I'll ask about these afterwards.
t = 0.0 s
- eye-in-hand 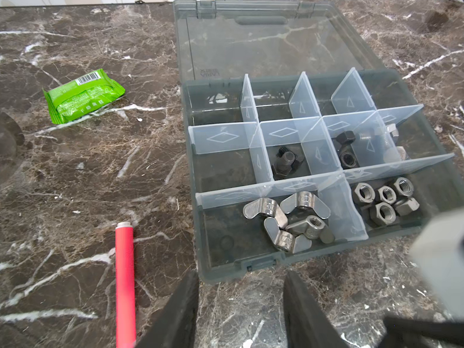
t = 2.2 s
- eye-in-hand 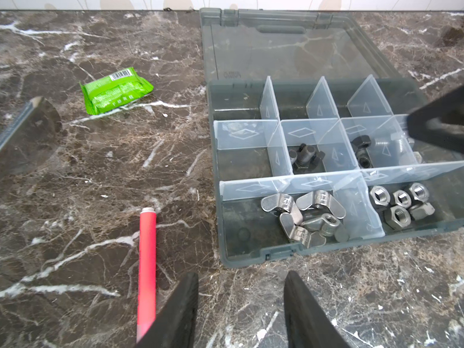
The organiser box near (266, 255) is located 92 mm from the end effector's fingertips.
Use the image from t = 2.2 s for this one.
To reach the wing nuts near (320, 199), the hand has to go right.
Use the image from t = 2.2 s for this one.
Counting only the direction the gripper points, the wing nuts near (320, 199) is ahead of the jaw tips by 131 mm.
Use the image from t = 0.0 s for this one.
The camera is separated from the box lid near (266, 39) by 344 mm.
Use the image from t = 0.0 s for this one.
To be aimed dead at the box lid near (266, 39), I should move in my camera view up.
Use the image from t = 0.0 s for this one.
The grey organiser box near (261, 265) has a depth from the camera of 171 mm.
